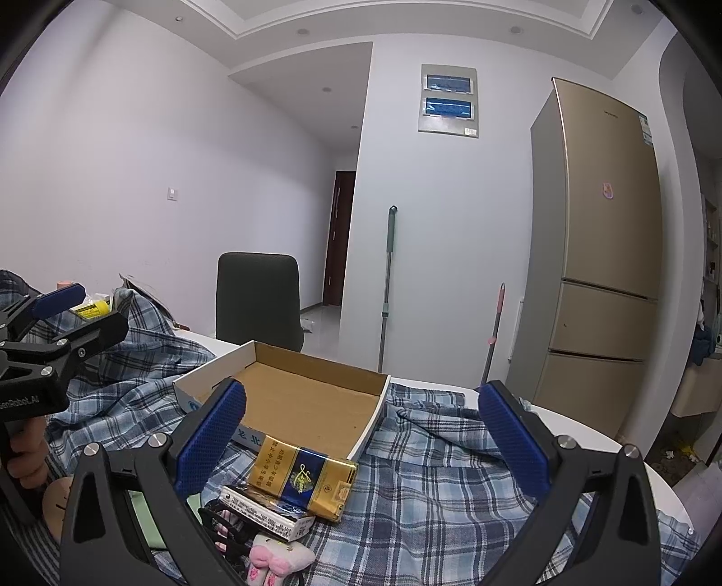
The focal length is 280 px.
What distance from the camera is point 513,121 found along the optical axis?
3.645 feet

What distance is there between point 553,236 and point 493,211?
0.438 m

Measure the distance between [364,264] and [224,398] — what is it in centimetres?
141.0

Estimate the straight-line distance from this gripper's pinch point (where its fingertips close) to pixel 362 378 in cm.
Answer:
28.7

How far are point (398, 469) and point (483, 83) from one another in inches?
71.04

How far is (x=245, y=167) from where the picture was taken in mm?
2241

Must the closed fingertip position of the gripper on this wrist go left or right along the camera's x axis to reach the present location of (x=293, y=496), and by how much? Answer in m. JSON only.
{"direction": "left", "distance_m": 0.056}

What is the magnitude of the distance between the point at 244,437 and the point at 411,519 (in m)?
0.188

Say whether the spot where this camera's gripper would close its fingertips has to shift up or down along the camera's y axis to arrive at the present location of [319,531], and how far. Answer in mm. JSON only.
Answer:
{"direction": "down", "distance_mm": 155}

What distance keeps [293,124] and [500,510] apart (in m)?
3.610

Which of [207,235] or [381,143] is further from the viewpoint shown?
[207,235]

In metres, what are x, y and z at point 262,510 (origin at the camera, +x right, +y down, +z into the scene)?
(-0.069, 0.149, 0.146)

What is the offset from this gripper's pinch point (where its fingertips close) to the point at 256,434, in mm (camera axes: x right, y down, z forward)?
(-105, 99, 115)

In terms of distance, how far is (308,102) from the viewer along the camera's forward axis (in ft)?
7.640

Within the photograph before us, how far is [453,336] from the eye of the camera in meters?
1.392

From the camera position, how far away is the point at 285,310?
1.203m

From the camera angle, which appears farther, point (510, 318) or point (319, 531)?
point (510, 318)

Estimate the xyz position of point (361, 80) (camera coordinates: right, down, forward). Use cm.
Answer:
(1.8, -193.8, 186.6)

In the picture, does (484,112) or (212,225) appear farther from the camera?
(212,225)

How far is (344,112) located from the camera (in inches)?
100.98

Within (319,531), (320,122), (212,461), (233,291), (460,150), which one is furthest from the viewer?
(320,122)

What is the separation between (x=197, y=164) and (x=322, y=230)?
255.3cm

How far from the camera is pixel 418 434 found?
0.322 m

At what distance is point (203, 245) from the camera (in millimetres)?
1975

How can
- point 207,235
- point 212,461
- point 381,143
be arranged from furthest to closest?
1. point 207,235
2. point 381,143
3. point 212,461

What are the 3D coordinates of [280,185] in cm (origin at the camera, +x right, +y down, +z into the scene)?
(-89.8, -130.9, 284.6)

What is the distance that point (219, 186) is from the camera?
1987 mm
